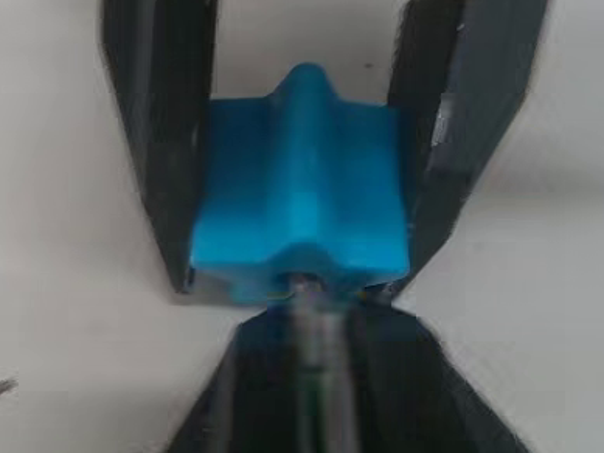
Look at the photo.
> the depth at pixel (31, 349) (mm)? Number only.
96
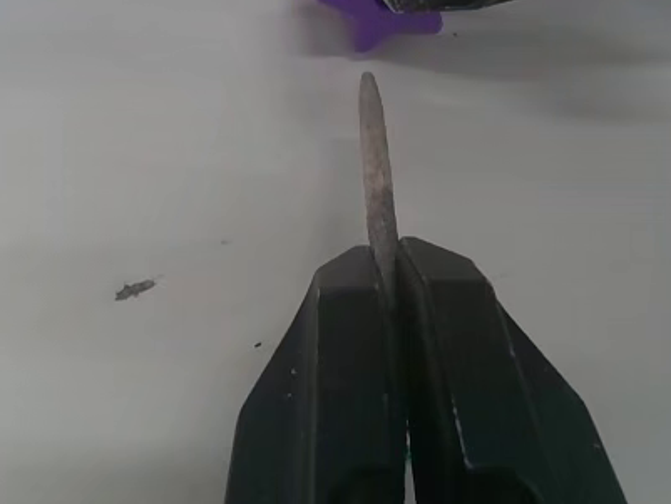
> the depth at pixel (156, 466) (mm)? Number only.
104
